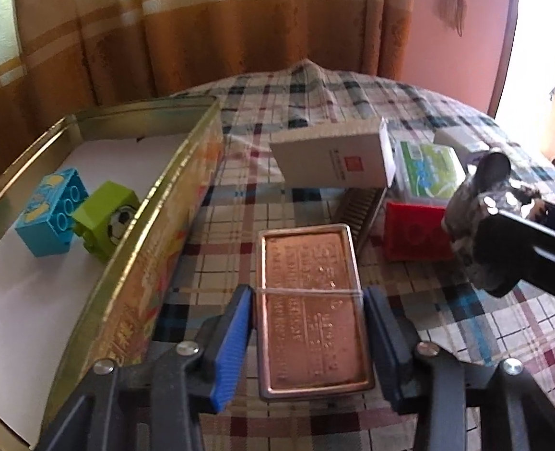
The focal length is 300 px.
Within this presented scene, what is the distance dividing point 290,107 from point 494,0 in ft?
3.007

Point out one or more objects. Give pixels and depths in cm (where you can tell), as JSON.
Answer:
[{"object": "gold tin box", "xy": [162, 226], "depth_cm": 15.2}, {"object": "blue brick", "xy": [52, 209]}, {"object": "copper-coloured flat tin", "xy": [311, 308], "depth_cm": 10.8}, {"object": "red box", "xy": [417, 236], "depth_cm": 15.1}, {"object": "white carton", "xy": [330, 159], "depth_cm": 18.4}, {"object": "comb", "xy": [359, 212], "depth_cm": 17.7}]

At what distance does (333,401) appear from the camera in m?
0.114

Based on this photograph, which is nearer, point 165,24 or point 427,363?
point 427,363

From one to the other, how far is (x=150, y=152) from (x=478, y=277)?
271 millimetres

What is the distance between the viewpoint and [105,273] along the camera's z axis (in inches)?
4.02

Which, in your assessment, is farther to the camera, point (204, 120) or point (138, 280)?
point (204, 120)

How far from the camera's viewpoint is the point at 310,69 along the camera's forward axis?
0.378 metres

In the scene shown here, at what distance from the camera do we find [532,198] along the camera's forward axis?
101 mm

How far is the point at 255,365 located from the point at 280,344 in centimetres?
4.0

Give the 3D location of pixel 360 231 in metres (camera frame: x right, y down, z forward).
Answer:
(0.050, 0.004, 0.171)

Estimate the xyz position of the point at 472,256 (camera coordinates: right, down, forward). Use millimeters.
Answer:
(75, 13, 95)

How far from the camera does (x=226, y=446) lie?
3.93 inches

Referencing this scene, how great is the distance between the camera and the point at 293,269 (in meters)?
0.119

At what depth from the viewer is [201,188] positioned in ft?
0.689

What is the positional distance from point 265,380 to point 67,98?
0.756 meters

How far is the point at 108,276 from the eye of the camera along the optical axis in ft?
0.339

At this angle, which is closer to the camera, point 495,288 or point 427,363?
point 427,363
